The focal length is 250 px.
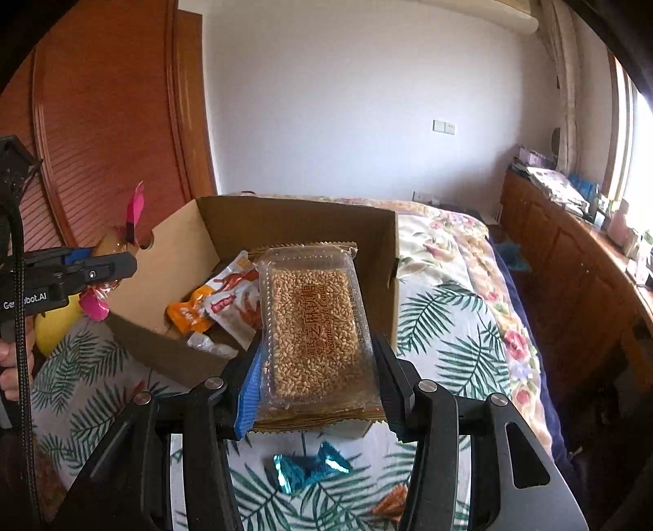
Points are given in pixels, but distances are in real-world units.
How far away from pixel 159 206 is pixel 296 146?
126.3 centimetres

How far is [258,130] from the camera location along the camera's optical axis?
182.7 centimetres

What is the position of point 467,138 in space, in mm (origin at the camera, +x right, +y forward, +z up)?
(1117, 1476, 1003)

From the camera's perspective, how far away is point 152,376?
0.24m

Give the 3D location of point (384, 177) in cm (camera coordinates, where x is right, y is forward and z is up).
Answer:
(51.5, 186.4, 74.8)

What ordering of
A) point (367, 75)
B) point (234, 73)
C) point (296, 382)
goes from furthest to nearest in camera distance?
point (234, 73) > point (367, 75) > point (296, 382)

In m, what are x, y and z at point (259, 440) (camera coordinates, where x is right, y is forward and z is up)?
(-0.058, 0.198, -0.164)

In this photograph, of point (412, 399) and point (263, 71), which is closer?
point (412, 399)

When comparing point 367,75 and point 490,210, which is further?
point 490,210

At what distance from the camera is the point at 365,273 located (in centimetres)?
36.0

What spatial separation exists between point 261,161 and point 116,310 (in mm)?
2063

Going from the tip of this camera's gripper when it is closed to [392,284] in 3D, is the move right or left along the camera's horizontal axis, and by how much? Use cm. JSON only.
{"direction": "right", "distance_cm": 5.8}

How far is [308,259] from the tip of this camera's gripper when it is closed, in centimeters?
4.3

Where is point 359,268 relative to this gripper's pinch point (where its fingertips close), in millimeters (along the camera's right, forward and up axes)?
(56, 229, 40)

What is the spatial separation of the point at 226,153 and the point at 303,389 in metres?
2.38

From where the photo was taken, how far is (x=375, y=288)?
28.5 cm

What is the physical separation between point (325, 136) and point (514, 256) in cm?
163.1

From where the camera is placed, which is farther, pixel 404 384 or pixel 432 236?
pixel 432 236

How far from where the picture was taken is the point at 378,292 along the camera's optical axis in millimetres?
254

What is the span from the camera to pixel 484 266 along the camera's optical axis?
84.2cm

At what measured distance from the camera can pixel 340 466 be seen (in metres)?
0.16

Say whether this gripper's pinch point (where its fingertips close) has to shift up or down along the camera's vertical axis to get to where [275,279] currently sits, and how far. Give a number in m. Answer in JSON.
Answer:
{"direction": "up", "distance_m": 0.032}

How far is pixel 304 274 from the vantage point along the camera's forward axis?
12.7 centimetres

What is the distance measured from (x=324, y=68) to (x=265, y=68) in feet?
1.57

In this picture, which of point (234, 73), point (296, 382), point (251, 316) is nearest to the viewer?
point (296, 382)

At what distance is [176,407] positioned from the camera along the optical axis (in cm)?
6.4

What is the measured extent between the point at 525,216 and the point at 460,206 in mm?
638
